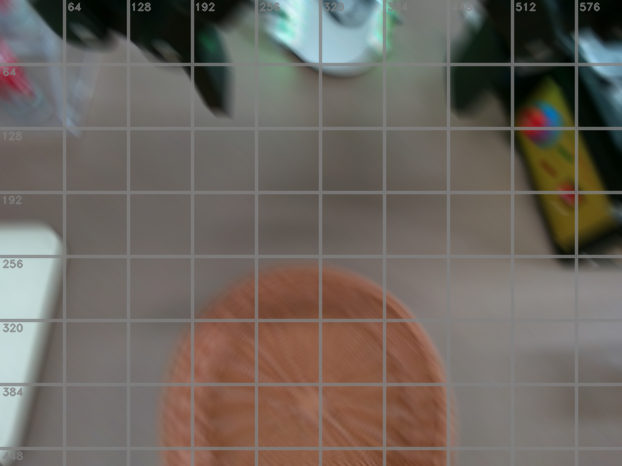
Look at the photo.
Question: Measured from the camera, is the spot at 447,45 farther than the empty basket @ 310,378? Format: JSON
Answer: {"result": true}

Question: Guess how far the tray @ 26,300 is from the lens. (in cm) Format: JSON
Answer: {"result_cm": 43.5}

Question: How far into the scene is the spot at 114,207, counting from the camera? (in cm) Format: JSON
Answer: {"result_cm": 50.1}

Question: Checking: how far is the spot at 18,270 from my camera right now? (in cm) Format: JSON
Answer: {"result_cm": 44.9}

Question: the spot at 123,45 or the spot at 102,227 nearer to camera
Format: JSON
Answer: {"result": "spot at 102,227"}

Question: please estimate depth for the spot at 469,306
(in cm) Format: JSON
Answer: {"result_cm": 49.8}

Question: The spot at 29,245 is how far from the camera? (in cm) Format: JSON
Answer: {"result_cm": 46.4}

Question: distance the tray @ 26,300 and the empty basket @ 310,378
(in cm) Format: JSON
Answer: {"result_cm": 34.1}

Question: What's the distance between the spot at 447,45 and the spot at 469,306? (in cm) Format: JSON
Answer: {"result_cm": 51.7}

